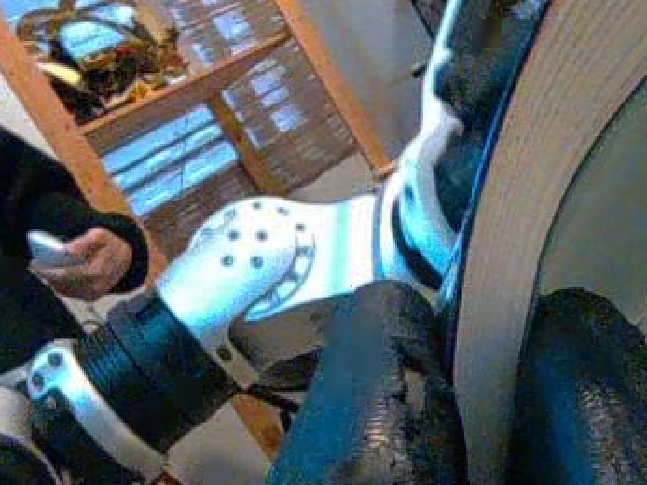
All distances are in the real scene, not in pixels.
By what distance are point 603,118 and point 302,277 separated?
214 mm

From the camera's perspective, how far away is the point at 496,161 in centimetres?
6.5

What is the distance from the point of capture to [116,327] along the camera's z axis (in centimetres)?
31.2

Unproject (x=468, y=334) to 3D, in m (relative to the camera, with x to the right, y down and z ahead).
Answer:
(0.014, 0.009, 0.070)

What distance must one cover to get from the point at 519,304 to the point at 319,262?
20.4 centimetres

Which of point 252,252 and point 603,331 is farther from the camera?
point 252,252

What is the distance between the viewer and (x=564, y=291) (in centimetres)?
8.0

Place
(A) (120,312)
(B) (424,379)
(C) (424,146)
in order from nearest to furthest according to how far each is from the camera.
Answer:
(B) (424,379)
(C) (424,146)
(A) (120,312)

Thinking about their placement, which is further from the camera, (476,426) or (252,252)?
(252,252)

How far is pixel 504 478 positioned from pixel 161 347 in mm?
244

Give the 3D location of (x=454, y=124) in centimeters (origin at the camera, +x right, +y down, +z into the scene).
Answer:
(4.1, -3.6, 23.2)

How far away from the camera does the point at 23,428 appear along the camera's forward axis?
299 mm

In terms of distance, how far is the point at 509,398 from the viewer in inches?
2.91

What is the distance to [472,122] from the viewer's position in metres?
0.23

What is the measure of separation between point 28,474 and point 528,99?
275 millimetres

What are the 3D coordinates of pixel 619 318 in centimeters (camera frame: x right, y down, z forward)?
(3.2, 0.8, 7.8)

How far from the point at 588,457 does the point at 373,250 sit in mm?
194

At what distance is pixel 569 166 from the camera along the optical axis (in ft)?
0.22

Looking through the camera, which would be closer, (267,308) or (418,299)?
(418,299)

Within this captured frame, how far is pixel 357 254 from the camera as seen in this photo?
26.4 centimetres

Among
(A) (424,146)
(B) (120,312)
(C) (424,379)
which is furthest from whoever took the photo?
(B) (120,312)

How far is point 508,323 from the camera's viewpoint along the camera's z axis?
0.235ft

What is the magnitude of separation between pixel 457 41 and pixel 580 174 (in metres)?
0.20
